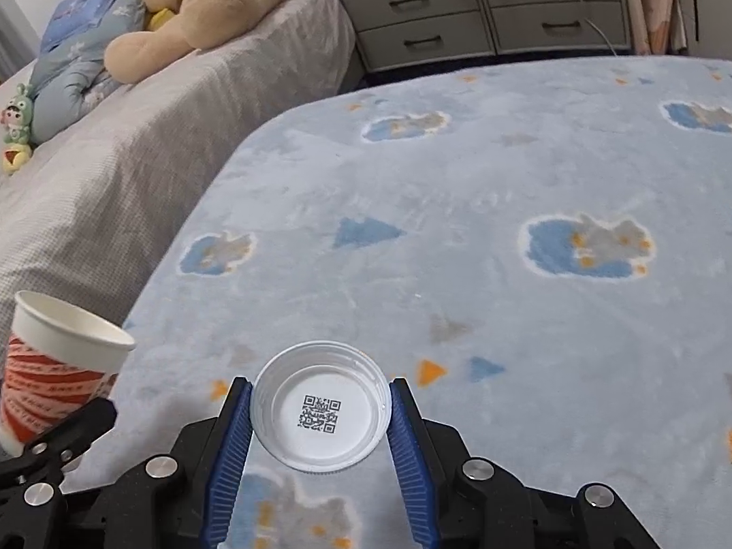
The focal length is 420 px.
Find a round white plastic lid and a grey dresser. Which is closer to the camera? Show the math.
Round white plastic lid: pixel (321, 398), depth ≈ 12.7 cm
Grey dresser: pixel (491, 5), depth ≈ 101.1 cm
Compare the depths: 12.7 < 101.1
Closer to the camera: round white plastic lid
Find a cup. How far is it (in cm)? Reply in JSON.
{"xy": [64, 358], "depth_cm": 16.4}
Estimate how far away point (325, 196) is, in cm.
35.3
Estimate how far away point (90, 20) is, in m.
1.203
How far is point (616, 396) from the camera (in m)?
0.155
